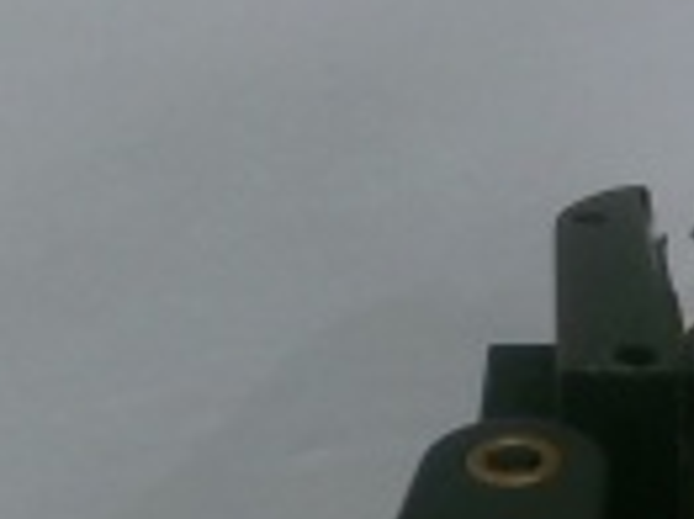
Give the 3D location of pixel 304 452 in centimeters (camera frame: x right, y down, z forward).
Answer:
(-0.4, 1.9, 11.6)

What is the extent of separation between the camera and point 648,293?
0.298 ft

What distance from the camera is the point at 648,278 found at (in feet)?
0.306

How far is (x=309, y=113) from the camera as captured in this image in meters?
0.139

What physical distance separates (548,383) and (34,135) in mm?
74

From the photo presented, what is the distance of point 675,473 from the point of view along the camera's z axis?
81mm

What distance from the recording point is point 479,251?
5.00 inches

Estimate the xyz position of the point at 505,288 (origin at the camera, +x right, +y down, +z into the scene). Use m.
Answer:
(0.017, 0.003, 0.124)

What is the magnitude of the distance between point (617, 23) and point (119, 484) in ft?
0.265

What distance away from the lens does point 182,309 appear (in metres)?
0.126

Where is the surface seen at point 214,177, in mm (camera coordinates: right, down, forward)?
(-14, -9, 135)

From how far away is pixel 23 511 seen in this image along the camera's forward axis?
115mm

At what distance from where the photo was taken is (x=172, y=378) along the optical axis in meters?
0.122

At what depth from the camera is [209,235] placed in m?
0.131

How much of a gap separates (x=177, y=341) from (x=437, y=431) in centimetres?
2.8

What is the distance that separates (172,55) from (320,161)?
0.077 ft
